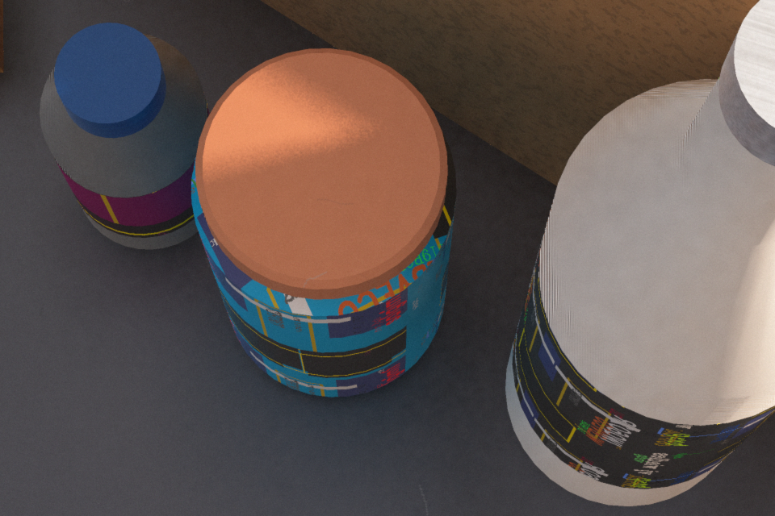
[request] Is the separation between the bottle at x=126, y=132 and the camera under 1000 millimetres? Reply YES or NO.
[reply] YES.
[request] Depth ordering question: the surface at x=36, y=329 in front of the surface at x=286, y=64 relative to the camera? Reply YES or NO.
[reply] NO.
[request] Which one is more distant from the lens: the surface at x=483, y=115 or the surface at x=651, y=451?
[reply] The surface at x=483, y=115 is the farther one.
